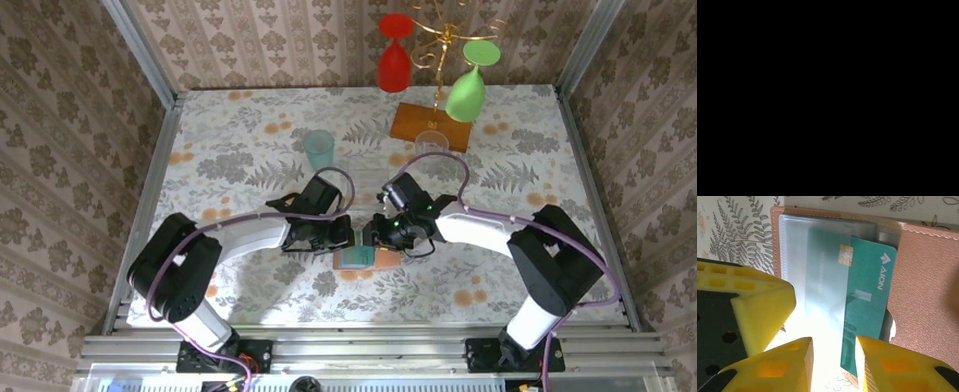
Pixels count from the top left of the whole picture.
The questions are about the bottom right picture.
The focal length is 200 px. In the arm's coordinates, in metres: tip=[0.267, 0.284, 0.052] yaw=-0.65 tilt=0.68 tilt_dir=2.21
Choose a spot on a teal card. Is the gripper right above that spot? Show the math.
Teal card: at (869, 295)
Going straight down, the gripper lands at: (863, 322)
Error right in the picture ≈ 0.004 m
Error up in the picture ≈ 0.018 m
Picture right, in the arm's axes = (cos(yaw), sin(yaw)) = (cos(-0.65), sin(-0.65)) = (0.796, -0.605)
Picture up, in the arm's axes = (-sin(yaw), cos(yaw)) = (0.605, 0.796)
Move = error right * picture right + error up * picture up = 0.004 * (0.796, -0.605) + 0.018 * (0.605, 0.796) = (0.014, 0.012) m
New position = tip + move = (0.267, 0.284) + (0.014, 0.012) = (0.281, 0.296) m
Length of the move = sqrt(0.014^2 + 0.012^2) = 0.018 m
Lined up (within 0.02 m)? 0.018 < 0.02, so yes
